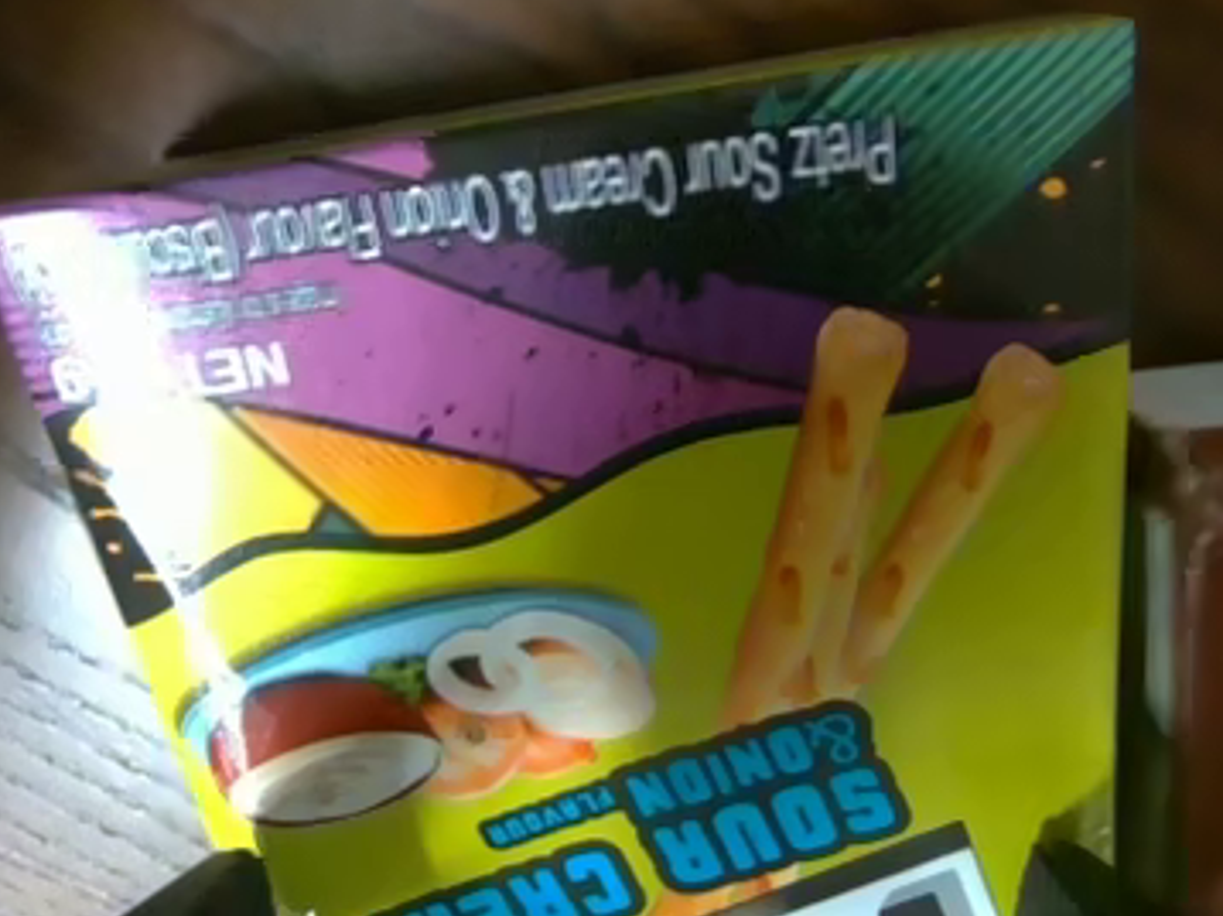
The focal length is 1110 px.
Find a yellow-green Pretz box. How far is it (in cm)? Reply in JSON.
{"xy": [585, 401], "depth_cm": 8.2}
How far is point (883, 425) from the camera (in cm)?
8.1
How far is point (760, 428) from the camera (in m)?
0.081
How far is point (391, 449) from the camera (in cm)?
8.4
